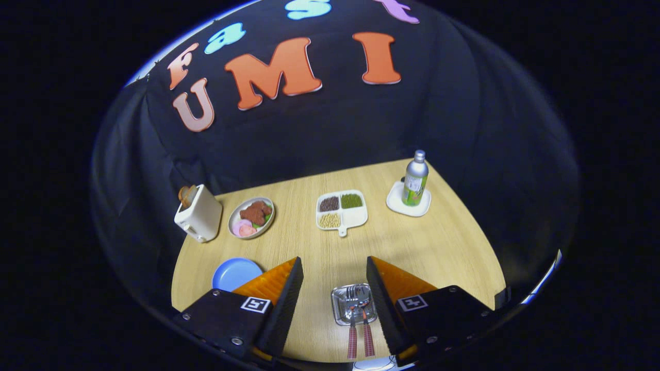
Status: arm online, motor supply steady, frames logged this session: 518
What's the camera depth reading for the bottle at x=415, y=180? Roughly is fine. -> 416 millimetres
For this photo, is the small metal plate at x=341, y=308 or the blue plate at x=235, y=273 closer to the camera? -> the small metal plate
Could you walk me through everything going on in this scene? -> A light wooden table is set with a white toaster, a bowl of food, a divided tray, a green and silver bottle on a white dish, a blue plate and a metal tray with utensils. Behind it hangs a dark cloth with big colourful letters on it. Two orange and black gripper fingers reach in from the bottom of the view.
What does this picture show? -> It shows a wide-angle view of a gripper above a wooden table with dishes, food, a toaster and a bottle, in front of a dark backdrop with colourful letters.
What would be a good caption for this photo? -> A robot gripper reaches over a table set with food and dishes.
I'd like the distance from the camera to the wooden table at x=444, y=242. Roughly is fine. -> 357 millimetres
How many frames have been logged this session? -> 518 frames have been logged this session.
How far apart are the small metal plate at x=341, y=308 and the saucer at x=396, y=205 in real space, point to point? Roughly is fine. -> 375 millimetres
